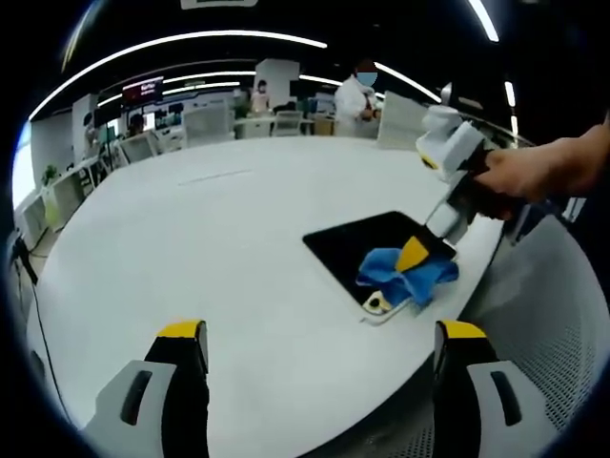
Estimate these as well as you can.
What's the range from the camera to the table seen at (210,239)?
278 mm

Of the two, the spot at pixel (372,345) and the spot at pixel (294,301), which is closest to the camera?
the spot at pixel (372,345)

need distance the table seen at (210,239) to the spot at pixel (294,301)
166 mm

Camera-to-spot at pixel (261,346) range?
159 mm

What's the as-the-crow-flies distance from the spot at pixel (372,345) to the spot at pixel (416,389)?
66 mm

